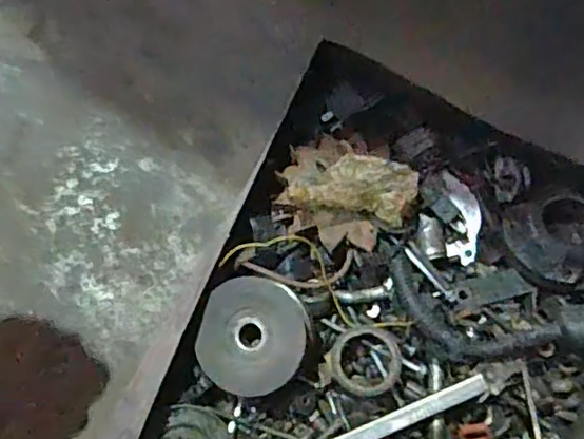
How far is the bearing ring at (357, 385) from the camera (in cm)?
46.1
